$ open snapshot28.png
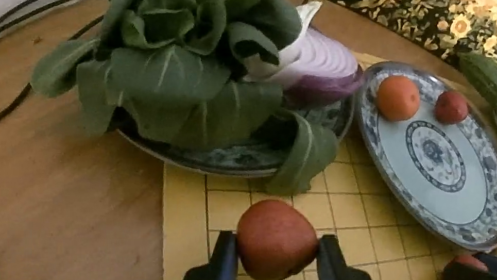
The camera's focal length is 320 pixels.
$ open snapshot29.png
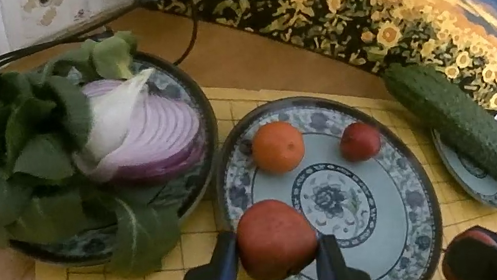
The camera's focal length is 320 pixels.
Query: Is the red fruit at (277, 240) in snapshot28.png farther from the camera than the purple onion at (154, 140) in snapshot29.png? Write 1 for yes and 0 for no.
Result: 0
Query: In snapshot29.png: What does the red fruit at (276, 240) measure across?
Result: 29 mm
